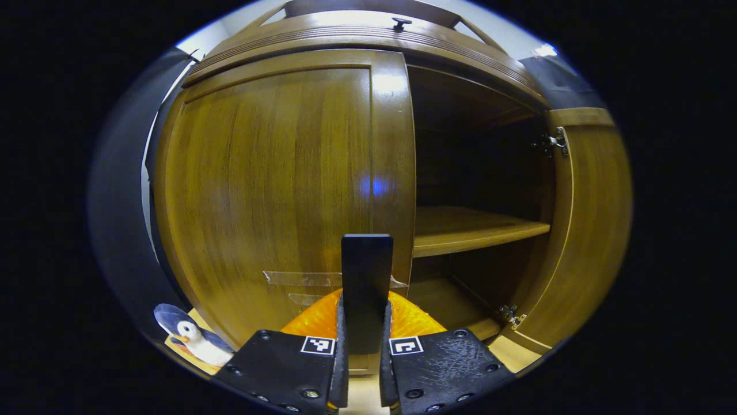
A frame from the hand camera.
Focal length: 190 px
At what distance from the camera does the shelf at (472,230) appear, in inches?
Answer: I'd estimate 7.4 in.
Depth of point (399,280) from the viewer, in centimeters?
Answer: Depth: 14.1 cm.
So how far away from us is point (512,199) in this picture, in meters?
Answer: 0.280 m, roughly.
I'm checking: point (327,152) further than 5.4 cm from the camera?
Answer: yes
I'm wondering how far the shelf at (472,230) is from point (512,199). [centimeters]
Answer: Looks like 19.6 cm.
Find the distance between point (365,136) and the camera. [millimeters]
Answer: It's roughly 125 mm from the lens.
